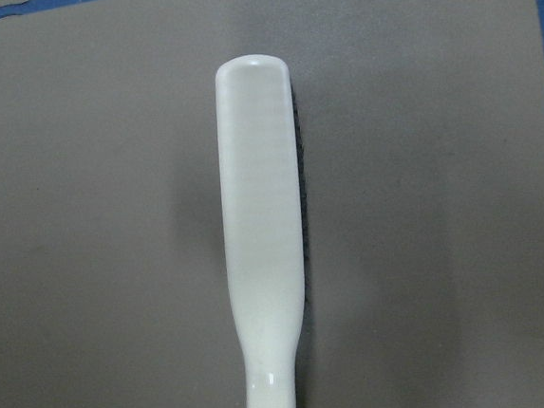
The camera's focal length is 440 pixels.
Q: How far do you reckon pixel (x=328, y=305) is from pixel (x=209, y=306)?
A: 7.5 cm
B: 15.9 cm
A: A: 7.5 cm
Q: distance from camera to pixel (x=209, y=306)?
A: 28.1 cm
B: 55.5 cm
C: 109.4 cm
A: A: 28.1 cm
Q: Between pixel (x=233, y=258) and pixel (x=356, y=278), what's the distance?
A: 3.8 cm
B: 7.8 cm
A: B: 7.8 cm
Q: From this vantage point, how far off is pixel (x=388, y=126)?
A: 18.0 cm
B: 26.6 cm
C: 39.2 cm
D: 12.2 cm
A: B: 26.6 cm
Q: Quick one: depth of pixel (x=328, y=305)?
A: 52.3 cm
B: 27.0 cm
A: B: 27.0 cm
